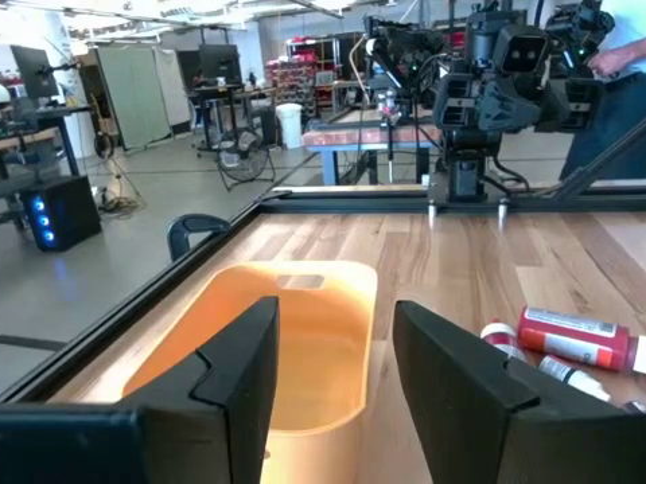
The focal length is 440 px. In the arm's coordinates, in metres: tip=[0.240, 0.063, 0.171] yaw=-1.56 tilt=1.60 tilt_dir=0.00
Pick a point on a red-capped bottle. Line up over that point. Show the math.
Red-capped bottle: pixel (586, 340)
Where the gripper would land: below the image
Offset right in the image ≈ 0.197 m
Offset up in the image ≈ 0.203 m
Image right, in the arm's axes = (cos(yaw), sin(yaw)) = (cos(-1.56), sin(-1.56)) = (0.011, -1.000)
Image up, in the arm's axes = (-sin(yaw), cos(yaw)) = (1.000, 0.011)
Move = offset right × image right + offset up × image up = 0.197 × (0.011, -1.000) + 0.203 × (1.000, 0.011) = (0.205, -0.195) m
New position = tip + move = (0.240, 0.063) + (0.205, -0.195) = (0.445, -0.132) m
Distance to move = √(0.205² + (-0.195)²) = 0.283 m
Lined up already (within 0.02 m)? 0.283 ≥ 0.02, so no
